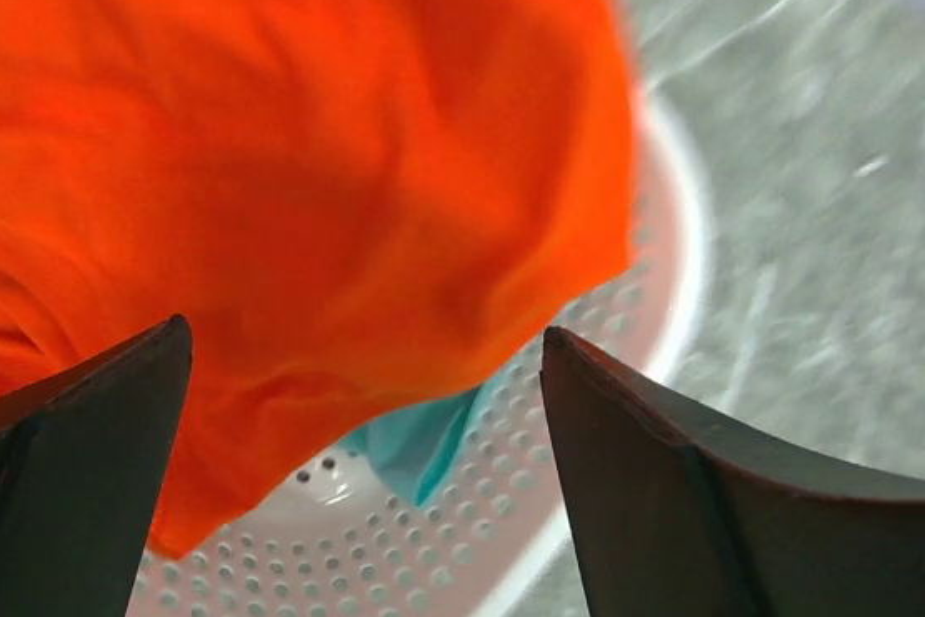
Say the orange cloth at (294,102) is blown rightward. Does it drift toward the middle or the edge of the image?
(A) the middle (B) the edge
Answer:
A
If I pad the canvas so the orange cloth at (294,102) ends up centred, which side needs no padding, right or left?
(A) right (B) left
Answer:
A
